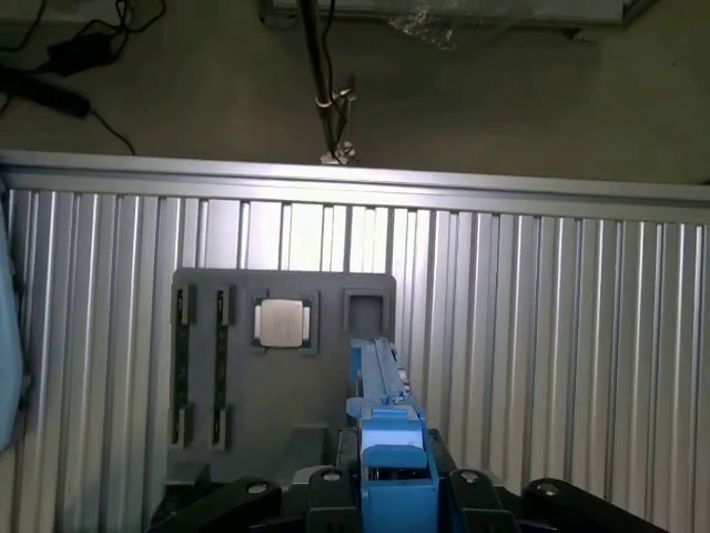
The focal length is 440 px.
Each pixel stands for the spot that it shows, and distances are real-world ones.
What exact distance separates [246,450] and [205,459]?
0.038m

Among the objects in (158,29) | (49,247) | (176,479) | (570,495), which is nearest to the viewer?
(570,495)

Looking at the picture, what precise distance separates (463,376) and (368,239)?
157 millimetres

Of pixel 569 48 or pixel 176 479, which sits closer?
pixel 176 479

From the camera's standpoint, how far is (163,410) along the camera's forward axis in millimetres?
405

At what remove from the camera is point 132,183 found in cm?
40.8

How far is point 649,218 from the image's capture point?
1.376 feet

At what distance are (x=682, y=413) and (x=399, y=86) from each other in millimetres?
1099

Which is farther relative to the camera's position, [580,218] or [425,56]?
[425,56]

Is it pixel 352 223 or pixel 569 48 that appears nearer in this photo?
pixel 352 223

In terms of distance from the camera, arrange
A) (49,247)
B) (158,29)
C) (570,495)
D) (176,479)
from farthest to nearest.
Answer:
(158,29)
(49,247)
(176,479)
(570,495)

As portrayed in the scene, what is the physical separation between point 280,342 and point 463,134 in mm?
1058

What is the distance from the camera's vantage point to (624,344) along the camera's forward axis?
41.5 cm

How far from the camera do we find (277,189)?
0.411m

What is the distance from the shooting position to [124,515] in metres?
0.402

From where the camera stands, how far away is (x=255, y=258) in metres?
0.410

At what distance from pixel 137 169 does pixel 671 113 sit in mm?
1494

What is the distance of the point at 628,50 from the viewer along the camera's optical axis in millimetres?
1292

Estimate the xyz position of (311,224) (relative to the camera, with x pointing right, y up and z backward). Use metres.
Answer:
(-0.041, 0.044, -0.413)

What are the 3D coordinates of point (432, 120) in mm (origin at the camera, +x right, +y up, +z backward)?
(225, 437, -1260)

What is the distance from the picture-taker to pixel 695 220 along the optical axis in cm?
42.1

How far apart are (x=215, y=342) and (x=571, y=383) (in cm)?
33.5

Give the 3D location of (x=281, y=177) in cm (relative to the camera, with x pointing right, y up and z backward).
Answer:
(-6.9, 8.9, -41.2)
